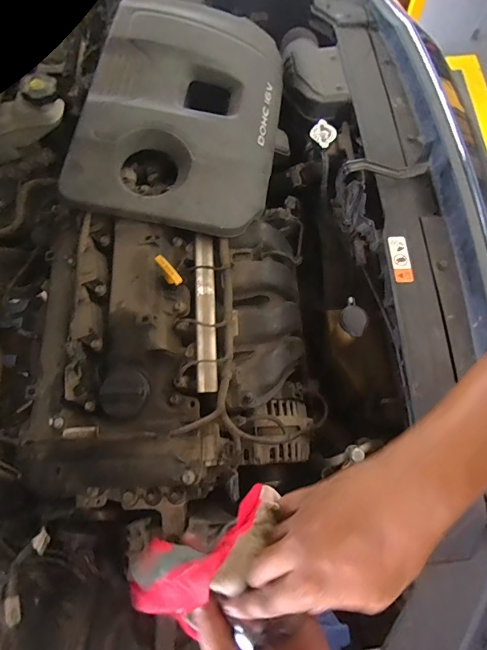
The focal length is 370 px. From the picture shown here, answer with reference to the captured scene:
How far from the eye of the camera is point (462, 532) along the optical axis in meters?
0.43

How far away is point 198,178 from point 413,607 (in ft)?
2.06

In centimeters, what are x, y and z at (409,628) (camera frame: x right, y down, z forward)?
(18.0, 32.9, 40.2)

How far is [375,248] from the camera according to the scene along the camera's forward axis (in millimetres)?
568

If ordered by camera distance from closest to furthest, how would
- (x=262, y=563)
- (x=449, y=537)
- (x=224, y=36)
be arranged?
1. (x=262, y=563)
2. (x=449, y=537)
3. (x=224, y=36)

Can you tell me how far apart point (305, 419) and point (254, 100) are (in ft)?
1.84

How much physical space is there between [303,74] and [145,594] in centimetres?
80.6

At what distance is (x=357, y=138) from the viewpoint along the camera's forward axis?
651mm

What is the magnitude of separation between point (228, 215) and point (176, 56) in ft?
1.02

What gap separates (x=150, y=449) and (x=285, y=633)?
0.826 ft

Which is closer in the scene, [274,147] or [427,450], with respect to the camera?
[427,450]

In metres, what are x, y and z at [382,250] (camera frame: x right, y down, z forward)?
(0.211, -0.113, 0.558)

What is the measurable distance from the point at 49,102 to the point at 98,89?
0.10m

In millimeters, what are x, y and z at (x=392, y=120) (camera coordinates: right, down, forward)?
(261, -358, 638)

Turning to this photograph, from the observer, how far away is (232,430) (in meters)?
0.51

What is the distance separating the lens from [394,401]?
1.926 ft

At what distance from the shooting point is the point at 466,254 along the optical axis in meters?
0.53

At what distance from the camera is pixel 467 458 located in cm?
23.8

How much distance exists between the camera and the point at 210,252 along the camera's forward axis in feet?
1.97

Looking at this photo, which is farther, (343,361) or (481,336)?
(343,361)

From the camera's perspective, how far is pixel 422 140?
0.62 metres

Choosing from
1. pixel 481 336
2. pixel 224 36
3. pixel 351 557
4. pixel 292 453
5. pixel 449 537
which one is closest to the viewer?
pixel 351 557

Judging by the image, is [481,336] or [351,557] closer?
[351,557]
